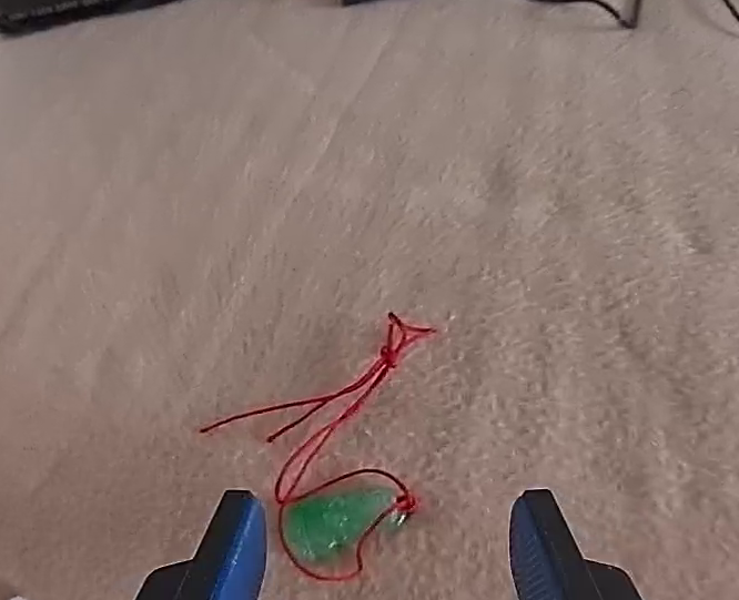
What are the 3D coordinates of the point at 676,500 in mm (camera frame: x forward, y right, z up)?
(151, 75, -49)

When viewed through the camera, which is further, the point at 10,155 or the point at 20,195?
the point at 10,155

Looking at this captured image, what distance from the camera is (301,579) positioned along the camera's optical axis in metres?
0.16

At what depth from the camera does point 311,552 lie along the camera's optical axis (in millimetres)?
161

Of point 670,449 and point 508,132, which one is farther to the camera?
point 508,132

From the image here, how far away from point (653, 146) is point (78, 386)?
0.714ft

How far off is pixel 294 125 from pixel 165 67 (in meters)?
0.11

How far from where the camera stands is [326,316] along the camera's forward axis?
209 millimetres

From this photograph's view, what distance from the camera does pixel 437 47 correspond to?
29.8 centimetres

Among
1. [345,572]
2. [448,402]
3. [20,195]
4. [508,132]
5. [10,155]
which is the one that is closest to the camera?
[345,572]

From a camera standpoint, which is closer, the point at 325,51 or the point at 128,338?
the point at 128,338

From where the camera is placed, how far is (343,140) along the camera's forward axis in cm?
26.4

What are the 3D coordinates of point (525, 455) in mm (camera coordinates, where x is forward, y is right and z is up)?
(167, 39, -39)

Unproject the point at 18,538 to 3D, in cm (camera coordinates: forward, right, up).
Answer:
(17.7, -10.6, -7.0)

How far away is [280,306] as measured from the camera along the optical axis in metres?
0.21

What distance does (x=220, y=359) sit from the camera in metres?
0.21

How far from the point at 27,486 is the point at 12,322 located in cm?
7.5

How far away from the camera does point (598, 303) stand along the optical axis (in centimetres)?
19.2

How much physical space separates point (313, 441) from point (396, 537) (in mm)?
36

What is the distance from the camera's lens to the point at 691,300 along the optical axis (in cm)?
18.6

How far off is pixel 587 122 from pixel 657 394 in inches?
4.73

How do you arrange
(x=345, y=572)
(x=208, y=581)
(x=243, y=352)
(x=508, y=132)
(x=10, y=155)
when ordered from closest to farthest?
(x=208, y=581)
(x=345, y=572)
(x=243, y=352)
(x=508, y=132)
(x=10, y=155)
